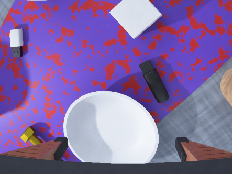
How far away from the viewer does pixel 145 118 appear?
189 millimetres

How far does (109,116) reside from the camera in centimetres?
20.7

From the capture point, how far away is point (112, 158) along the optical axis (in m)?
0.216

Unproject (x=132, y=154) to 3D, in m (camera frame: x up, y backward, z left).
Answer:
(-0.073, -0.210, -0.018)

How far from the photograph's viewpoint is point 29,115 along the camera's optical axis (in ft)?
0.770

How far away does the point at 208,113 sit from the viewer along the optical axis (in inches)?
7.41

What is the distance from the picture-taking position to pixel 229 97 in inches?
5.88

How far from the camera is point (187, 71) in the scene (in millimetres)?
180

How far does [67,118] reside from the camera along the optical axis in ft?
0.642

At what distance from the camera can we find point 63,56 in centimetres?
20.1

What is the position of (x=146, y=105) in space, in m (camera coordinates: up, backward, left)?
(-0.018, -0.199, -0.030)
